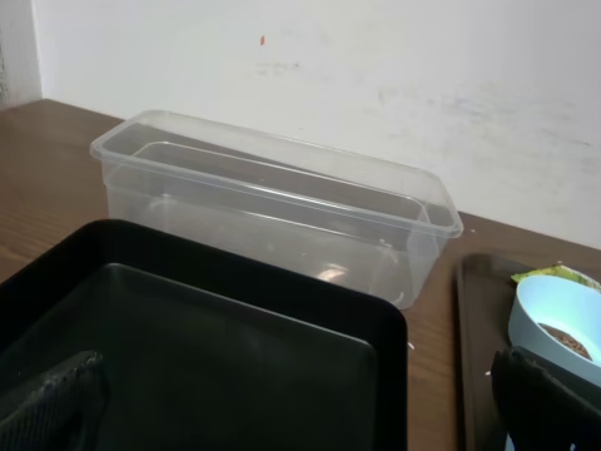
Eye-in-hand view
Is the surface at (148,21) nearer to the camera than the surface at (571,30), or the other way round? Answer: surface at (571,30)
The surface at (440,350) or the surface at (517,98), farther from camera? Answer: surface at (517,98)
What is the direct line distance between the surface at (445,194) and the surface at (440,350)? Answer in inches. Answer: 5.8
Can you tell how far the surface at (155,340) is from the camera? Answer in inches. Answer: 11.9
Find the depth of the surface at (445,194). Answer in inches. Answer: 15.6
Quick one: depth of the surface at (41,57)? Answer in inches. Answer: 25.4
